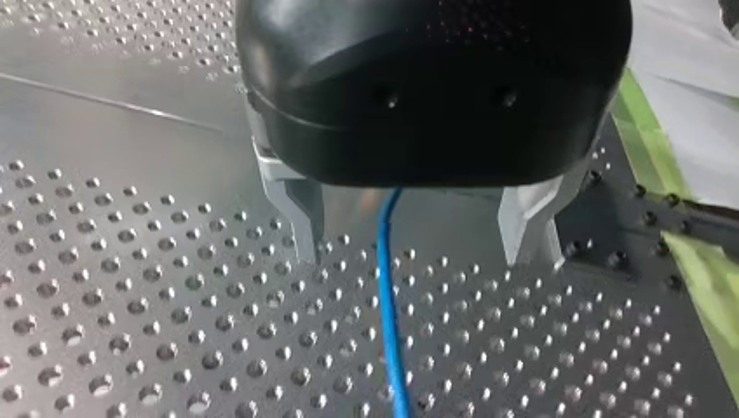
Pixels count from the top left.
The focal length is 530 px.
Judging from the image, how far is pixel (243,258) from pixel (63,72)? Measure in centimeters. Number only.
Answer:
18.6
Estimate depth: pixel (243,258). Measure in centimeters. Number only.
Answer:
28.1
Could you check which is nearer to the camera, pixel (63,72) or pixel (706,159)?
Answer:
pixel (63,72)
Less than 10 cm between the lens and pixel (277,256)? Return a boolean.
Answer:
false
